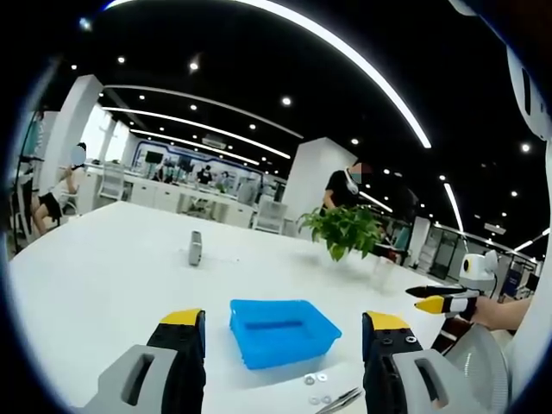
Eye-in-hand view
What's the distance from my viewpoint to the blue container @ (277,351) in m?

0.20 m.

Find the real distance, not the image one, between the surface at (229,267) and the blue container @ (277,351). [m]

0.37 m.

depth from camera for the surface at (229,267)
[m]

0.53 m.

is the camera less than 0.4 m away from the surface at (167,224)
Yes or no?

No.

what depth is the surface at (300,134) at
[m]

3.68 m.

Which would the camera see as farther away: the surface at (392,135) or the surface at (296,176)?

The surface at (296,176).

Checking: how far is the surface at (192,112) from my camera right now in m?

3.46 m.

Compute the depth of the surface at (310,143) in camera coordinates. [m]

3.64 m.

